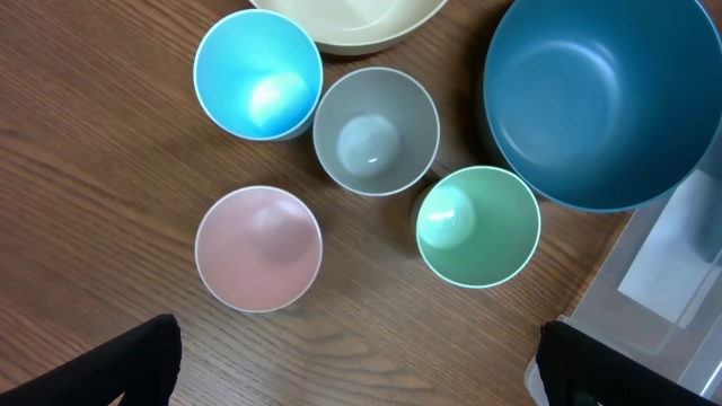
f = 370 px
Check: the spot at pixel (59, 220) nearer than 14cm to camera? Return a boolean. false
